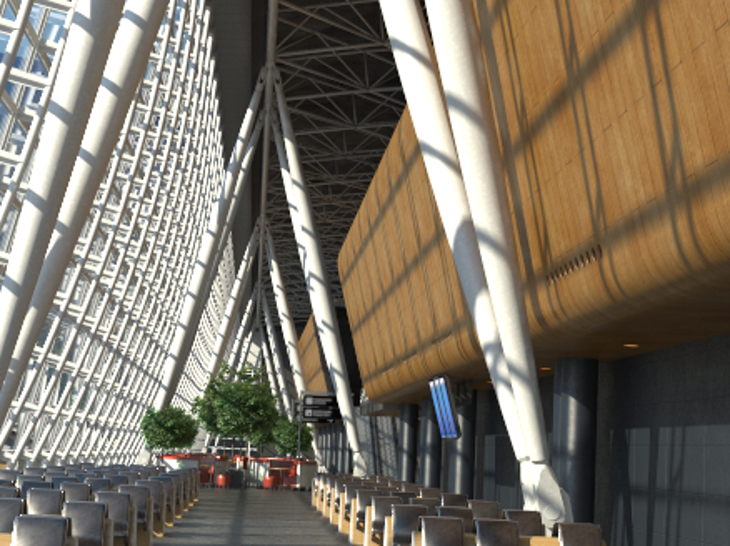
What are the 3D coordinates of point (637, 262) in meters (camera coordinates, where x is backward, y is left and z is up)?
(-14.36, -2.58, 0.09)

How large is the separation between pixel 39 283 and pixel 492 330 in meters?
6.33

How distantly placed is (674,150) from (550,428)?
49.2 ft

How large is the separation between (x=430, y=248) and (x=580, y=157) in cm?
1171

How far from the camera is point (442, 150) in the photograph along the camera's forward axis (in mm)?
21293

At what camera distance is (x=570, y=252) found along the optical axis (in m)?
16.8

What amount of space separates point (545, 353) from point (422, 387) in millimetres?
13165

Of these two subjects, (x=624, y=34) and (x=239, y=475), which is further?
(x=239, y=475)

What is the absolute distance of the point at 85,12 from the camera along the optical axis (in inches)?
712

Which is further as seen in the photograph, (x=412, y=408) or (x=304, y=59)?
(x=304, y=59)

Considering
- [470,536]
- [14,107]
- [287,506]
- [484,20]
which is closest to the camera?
[470,536]

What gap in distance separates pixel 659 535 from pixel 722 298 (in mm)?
6638

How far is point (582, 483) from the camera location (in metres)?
22.3

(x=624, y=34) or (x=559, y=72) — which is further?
(x=559, y=72)

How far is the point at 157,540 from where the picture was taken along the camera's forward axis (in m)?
21.9

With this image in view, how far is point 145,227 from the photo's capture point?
35.9m

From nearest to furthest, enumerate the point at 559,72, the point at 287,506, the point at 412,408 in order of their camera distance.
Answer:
the point at 559,72
the point at 287,506
the point at 412,408

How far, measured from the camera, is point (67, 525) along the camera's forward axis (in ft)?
36.7

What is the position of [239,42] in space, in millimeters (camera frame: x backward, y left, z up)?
(-46181, 3963, 7198)

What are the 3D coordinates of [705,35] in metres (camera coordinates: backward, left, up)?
(-11.41, -2.53, 1.77)

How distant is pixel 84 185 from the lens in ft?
67.9

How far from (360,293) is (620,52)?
2902 centimetres

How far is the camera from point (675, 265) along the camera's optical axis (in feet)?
43.8
